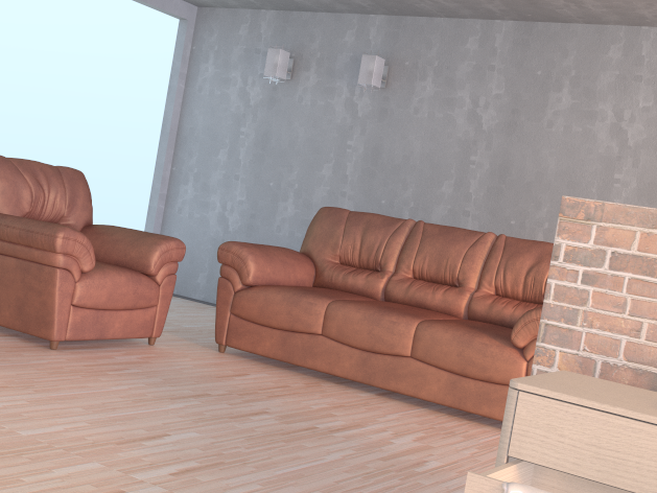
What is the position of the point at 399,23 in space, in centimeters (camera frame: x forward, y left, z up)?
(695, -54, 168)

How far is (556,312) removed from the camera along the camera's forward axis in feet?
7.91

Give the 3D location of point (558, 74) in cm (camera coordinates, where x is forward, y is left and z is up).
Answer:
(625, -157, 118)

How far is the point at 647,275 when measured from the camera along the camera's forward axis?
7.51 feet

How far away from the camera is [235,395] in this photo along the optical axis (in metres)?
4.35

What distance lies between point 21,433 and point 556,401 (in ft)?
6.52

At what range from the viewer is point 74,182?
18.3 feet

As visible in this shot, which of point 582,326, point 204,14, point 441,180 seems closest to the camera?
point 582,326

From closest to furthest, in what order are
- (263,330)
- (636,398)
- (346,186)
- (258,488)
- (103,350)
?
(636,398) < (258,488) < (103,350) < (263,330) < (346,186)

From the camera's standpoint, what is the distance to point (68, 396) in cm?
382

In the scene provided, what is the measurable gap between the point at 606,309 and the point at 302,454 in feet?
5.01

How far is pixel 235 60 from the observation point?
7779mm

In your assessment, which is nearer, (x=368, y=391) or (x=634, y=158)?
(x=368, y=391)

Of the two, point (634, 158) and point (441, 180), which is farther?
point (441, 180)

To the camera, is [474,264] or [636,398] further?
[474,264]

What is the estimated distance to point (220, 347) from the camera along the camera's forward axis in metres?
5.47

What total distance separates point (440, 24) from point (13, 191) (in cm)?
328

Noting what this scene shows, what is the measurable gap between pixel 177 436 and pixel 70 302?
5.04ft

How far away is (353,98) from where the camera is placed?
7126 millimetres

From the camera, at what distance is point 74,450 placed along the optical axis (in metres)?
3.09

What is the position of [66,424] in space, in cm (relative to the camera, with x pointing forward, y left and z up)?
(339, 94, -64)

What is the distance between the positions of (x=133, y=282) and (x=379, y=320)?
4.43ft

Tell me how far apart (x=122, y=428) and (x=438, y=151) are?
3.84 m
